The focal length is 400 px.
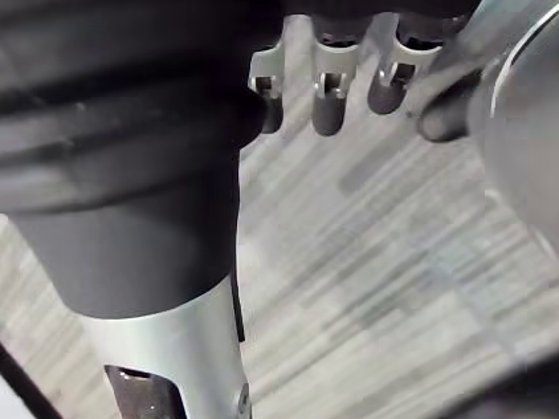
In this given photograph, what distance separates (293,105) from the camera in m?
0.627

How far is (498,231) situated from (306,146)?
0.292 metres

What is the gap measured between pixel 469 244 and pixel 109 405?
2.834ft

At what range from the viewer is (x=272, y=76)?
19.7 centimetres

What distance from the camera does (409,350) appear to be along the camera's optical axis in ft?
2.062

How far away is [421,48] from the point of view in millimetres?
154

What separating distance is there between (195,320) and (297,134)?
584mm

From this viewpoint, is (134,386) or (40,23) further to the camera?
(134,386)

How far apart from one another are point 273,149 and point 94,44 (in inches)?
24.14

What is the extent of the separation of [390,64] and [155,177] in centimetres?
15.2

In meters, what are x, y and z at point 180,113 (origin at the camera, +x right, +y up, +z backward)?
(-0.013, 0.013, -0.052)

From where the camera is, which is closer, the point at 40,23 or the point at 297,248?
the point at 40,23

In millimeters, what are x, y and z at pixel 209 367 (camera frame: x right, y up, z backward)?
(-13, -29, -72)

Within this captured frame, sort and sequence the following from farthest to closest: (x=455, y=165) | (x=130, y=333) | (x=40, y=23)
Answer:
1. (x=455, y=165)
2. (x=130, y=333)
3. (x=40, y=23)

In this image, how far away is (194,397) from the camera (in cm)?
7.1

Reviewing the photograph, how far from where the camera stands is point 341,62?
0.579 feet

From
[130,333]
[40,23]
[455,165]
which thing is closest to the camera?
[40,23]

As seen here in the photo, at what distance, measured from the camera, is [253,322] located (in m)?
0.733

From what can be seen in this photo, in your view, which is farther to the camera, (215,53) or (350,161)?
(350,161)

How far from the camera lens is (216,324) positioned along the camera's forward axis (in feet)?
0.232

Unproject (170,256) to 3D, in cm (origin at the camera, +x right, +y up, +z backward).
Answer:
(-1.7, -0.7, -6.0)

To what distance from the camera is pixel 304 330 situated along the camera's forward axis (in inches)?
27.34

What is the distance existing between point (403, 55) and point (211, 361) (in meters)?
0.141
